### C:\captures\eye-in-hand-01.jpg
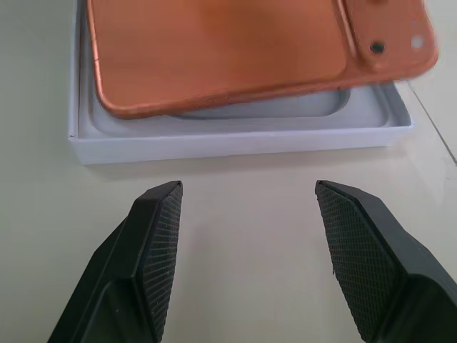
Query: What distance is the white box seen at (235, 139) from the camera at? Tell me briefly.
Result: Roughly 141 millimetres.
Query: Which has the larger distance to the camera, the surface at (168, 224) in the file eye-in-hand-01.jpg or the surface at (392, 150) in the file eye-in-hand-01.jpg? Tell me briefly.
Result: The surface at (392, 150) in the file eye-in-hand-01.jpg.
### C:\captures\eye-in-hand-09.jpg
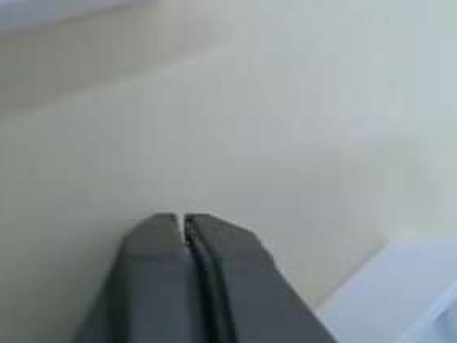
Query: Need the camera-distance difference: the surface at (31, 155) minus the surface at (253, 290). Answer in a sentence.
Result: I'd say 23 millimetres.
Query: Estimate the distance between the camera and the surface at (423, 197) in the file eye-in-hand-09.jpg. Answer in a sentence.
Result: I'd estimate 149 millimetres.
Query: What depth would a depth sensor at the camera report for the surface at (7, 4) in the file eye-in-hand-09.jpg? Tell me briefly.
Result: About 84 millimetres.
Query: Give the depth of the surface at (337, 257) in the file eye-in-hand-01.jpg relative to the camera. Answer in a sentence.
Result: The camera is 84 millimetres from the surface at (337, 257) in the file eye-in-hand-01.jpg.
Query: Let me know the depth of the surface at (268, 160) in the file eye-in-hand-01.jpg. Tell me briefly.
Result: Depth: 148 millimetres.
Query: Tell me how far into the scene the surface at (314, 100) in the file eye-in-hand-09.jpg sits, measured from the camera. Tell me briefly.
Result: Estimated at 132 millimetres.
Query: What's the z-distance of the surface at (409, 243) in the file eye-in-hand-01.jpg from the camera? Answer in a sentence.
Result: I'd estimate 62 millimetres.
